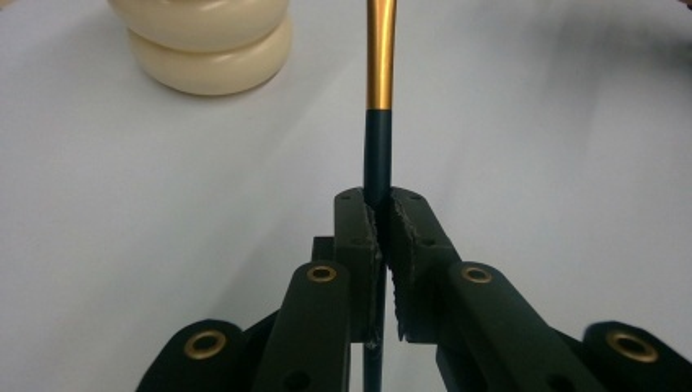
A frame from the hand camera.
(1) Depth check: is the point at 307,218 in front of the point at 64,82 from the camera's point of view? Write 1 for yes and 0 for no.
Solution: 1
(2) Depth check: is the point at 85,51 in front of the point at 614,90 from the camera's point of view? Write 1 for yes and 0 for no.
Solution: 1
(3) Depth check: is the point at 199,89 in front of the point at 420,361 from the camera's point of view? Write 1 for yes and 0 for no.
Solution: 0
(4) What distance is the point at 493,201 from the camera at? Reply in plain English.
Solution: That's 8 inches.
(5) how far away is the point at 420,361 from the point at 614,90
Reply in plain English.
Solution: I'd say 11 inches.
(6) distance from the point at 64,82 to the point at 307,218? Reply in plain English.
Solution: Around 7 inches, point to point.
